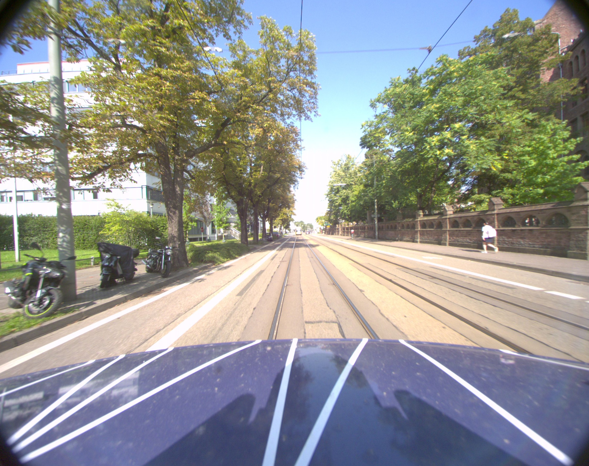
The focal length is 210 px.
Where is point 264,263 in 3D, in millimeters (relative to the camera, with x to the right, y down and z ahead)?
(-1657, 1480, 10935)

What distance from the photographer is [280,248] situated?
19583mm

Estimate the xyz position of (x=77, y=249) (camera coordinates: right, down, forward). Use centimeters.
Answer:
(-1912, 127, 1814)

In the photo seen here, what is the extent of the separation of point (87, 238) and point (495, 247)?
2885 centimetres

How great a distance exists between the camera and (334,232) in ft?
202

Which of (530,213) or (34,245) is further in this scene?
(34,245)

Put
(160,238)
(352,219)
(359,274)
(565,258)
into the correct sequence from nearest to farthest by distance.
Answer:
1. (359,274)
2. (565,258)
3. (160,238)
4. (352,219)

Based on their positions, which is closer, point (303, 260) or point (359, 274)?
point (359, 274)

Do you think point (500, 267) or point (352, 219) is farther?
point (352, 219)

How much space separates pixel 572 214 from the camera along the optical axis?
7871 mm

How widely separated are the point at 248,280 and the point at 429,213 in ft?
111

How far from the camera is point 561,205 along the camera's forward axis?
27.5 ft

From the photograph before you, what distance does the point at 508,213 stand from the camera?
408 inches

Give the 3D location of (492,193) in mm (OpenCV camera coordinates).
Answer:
(18696, -3975, 19659)

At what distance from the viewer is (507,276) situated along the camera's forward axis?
688cm

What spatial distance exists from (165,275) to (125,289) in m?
1.11

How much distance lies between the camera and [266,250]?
18382 millimetres

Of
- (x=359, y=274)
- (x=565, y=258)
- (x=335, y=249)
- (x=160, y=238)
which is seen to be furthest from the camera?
(x=160, y=238)

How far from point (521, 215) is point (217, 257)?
15.3 m

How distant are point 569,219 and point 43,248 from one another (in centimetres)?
3437

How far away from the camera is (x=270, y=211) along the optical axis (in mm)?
32539

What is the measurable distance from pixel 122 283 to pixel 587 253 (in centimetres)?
1597

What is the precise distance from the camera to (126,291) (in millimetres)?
6309
